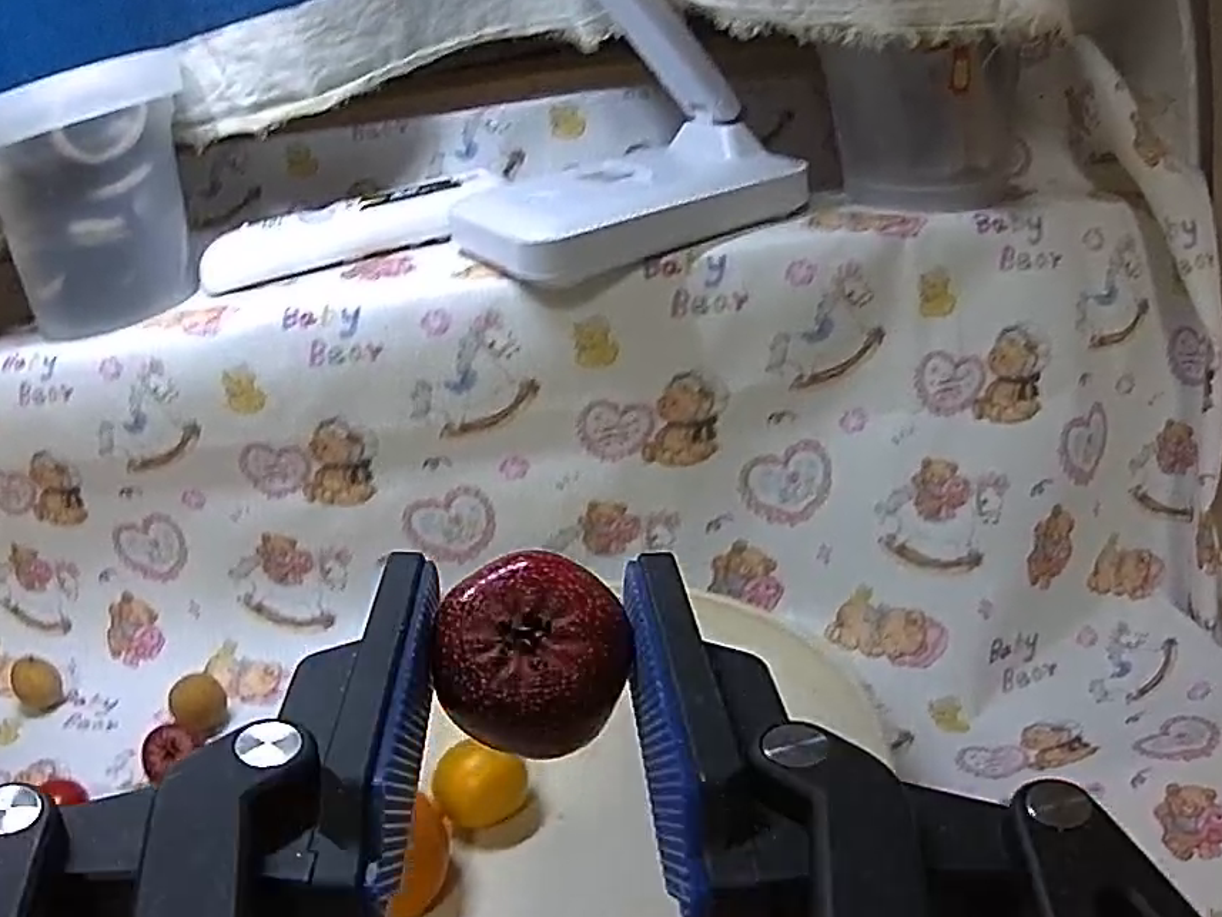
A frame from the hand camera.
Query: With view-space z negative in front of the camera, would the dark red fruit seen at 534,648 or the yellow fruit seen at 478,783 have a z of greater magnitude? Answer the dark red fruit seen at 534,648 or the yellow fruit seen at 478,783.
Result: The yellow fruit.
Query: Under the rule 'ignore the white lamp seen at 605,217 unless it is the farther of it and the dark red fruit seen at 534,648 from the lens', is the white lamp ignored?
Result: No.
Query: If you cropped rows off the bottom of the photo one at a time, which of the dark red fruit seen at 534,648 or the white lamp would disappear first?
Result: The dark red fruit.
